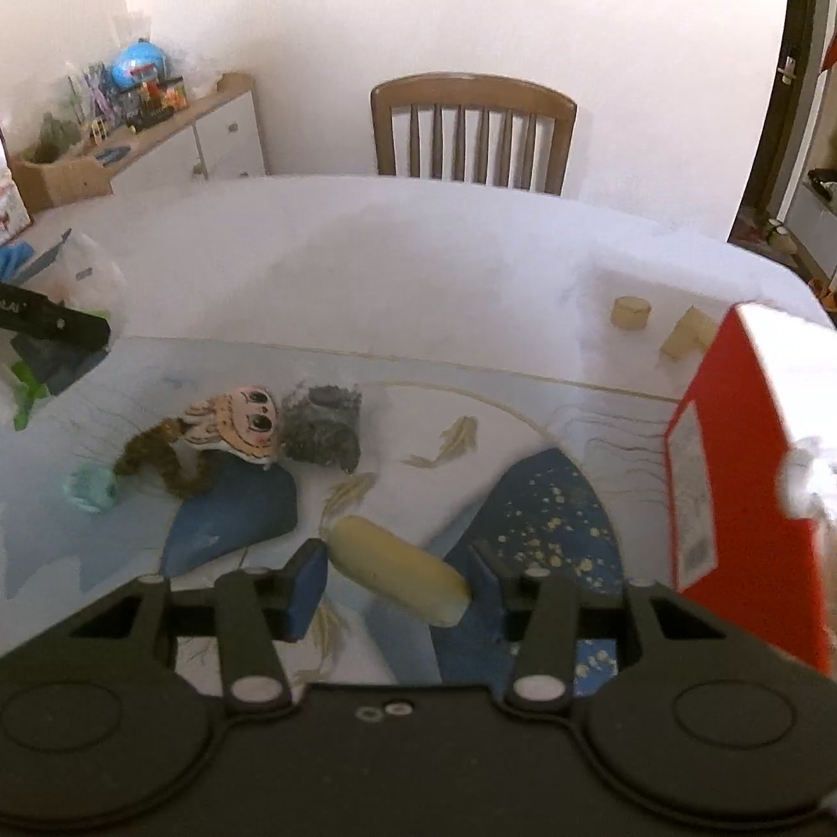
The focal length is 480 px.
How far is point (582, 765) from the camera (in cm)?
4.2
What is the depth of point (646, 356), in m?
0.32
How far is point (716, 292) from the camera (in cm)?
37.0
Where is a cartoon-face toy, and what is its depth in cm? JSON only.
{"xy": [242, 421], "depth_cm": 25.6}
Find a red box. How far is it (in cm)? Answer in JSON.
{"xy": [745, 464], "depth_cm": 16.6}
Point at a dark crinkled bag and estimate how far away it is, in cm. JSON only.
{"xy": [323, 428], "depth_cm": 25.2}
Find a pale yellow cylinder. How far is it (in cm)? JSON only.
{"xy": [397, 570], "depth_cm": 13.4}
